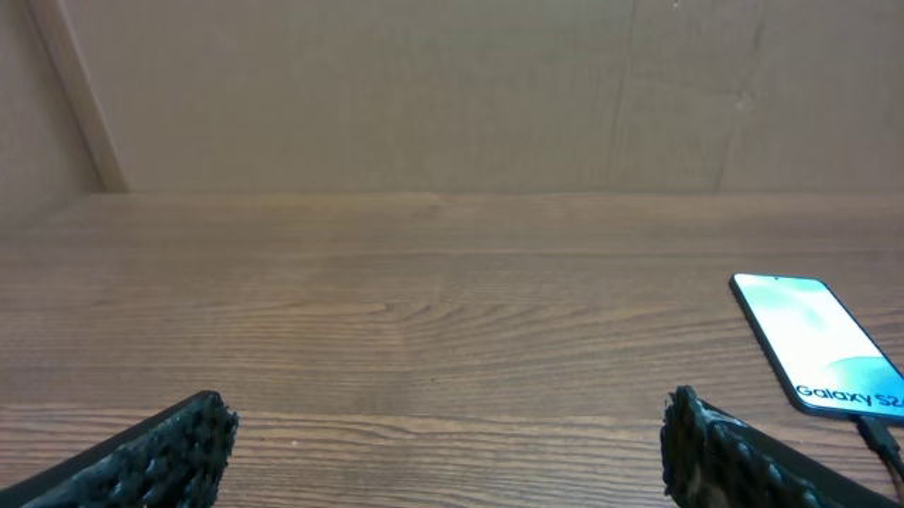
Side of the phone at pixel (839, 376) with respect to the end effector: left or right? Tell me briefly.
That's right.
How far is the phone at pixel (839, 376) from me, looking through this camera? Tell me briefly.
Approximately 31.2 centimetres.
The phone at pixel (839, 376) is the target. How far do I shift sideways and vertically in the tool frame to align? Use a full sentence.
The gripper should go 26.6 centimetres to the right and 14.0 centimetres down.
